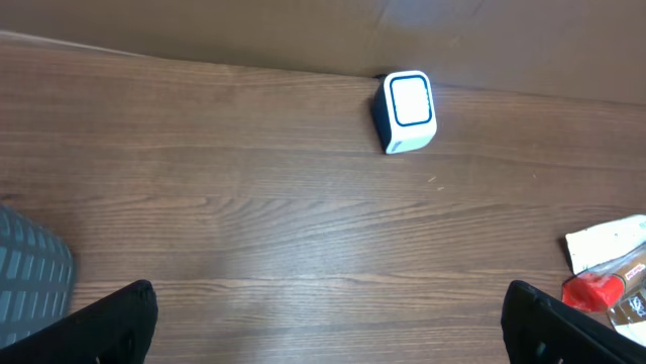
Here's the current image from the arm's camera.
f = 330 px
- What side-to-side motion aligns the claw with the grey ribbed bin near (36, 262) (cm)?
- 30.3 cm to the left.
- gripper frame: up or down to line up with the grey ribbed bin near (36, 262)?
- Down.
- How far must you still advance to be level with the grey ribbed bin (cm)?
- 19.8 cm.
